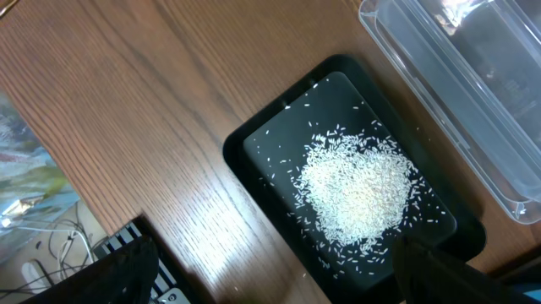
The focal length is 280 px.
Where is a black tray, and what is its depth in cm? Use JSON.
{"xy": [335, 97], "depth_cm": 34.2}
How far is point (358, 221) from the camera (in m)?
0.346
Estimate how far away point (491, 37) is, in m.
0.314
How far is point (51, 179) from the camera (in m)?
0.761
